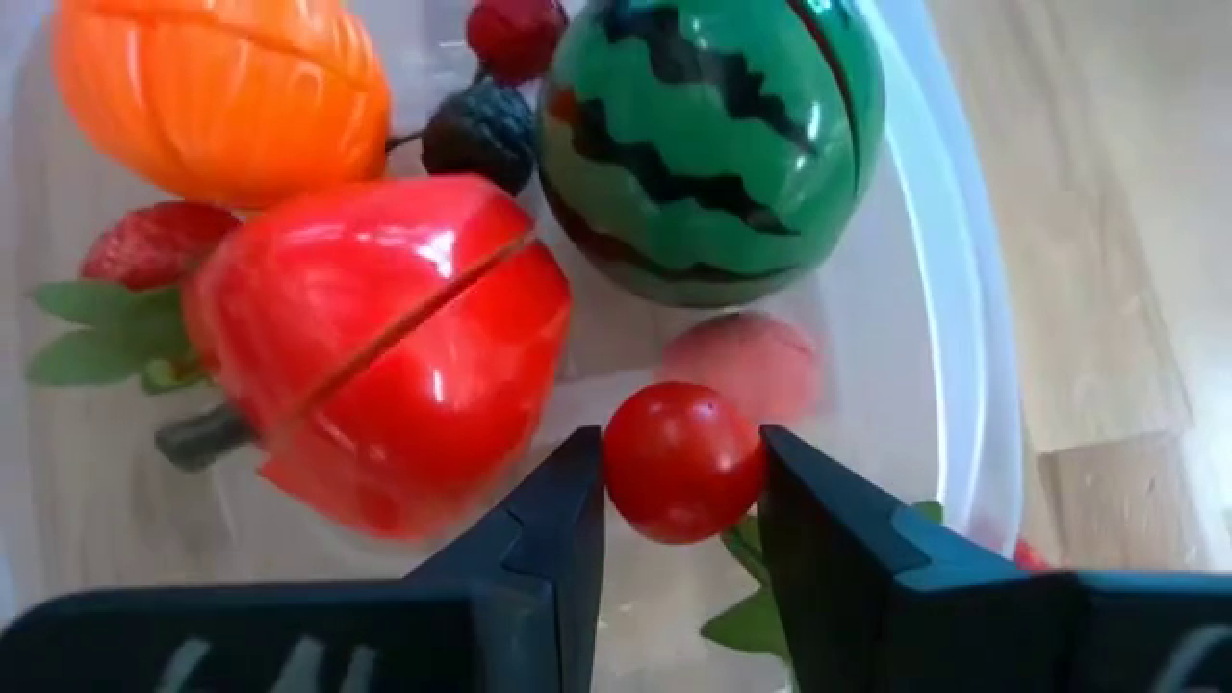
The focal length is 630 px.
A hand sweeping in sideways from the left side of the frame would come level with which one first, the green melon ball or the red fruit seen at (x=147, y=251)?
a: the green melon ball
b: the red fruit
b: the red fruit
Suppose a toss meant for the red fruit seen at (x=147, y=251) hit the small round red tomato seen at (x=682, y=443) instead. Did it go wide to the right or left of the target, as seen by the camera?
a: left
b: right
b: right
